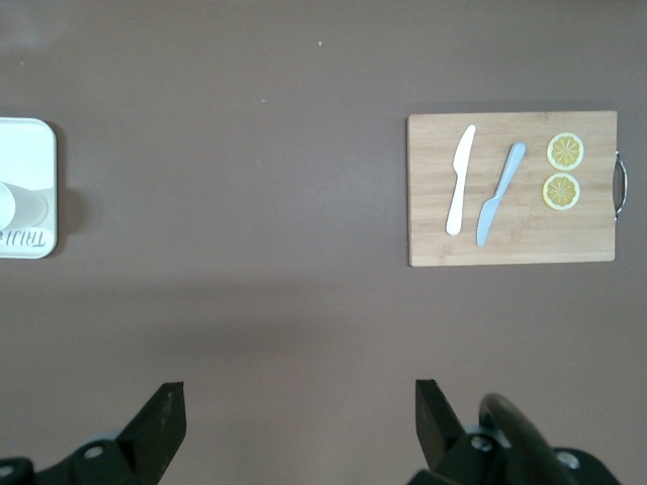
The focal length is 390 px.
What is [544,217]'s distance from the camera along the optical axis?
62.1 cm

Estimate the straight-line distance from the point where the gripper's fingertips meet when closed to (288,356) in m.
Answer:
0.495

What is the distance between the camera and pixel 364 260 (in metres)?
0.633

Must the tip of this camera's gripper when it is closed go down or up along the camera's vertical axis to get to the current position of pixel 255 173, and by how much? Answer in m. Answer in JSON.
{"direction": "up", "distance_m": 0.173}

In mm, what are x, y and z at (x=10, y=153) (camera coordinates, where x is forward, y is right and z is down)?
(616, -501, -145)

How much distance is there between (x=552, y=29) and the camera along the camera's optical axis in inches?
24.27

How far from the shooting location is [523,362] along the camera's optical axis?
2.111 feet

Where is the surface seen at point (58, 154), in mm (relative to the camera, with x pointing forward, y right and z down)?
(621, -429, -144)

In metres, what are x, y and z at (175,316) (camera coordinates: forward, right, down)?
(0.636, -0.245, 0.119)

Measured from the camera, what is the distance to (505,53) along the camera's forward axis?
61.8 centimetres

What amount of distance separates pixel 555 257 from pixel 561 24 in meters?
0.370

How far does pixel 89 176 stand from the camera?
0.623m

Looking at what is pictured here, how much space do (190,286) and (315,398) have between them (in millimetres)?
276

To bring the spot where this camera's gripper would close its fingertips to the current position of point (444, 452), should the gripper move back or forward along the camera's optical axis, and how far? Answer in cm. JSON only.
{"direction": "back", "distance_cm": 5.0}

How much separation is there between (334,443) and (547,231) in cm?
49.1

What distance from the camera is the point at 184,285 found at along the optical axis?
0.633 metres

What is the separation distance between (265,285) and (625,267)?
1.938 feet

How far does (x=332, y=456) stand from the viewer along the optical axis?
2.131ft

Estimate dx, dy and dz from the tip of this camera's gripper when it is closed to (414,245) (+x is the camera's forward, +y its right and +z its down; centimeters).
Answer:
(45.7, 15.2, -5.8)

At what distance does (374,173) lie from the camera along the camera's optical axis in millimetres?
626

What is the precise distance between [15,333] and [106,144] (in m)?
0.345

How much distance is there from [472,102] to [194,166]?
0.455m
